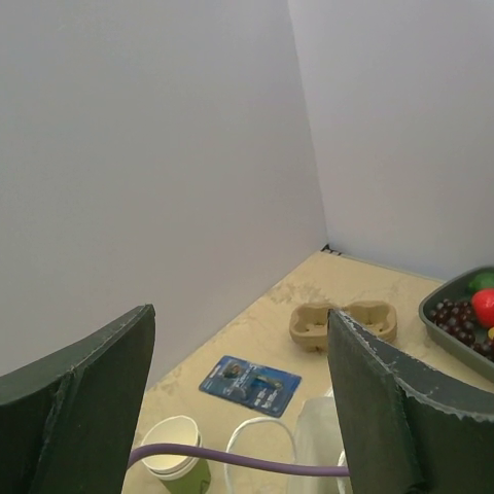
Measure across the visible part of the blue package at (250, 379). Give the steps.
Actual span ≈ 8.8 cm
Opposite edges: (243, 404), (256, 364)
Span in pixels = sqrt((256 - 243)^2 + (404 - 364)^2) = 42 px
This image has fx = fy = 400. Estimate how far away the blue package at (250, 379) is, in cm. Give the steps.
Distance from the camera = focal length * actual span / span in pixels = 400 * 8.8 / 42 = 83.8 cm
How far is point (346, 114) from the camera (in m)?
0.981
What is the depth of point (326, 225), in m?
1.218
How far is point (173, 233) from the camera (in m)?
0.837
